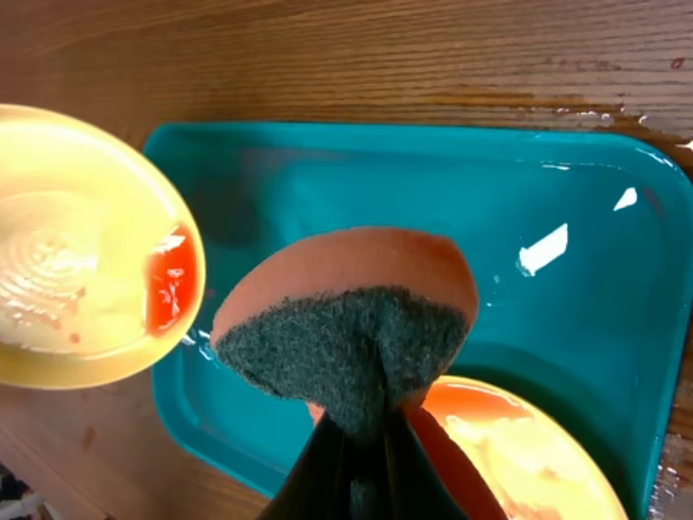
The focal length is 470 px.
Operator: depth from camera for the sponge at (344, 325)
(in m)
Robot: About 0.080 m from the camera.
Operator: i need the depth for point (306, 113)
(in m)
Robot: About 0.327 m from the camera.
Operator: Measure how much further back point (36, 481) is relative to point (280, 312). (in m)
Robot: Roughly 0.649 m.
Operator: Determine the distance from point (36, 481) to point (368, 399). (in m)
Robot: I'd say 0.868 m.
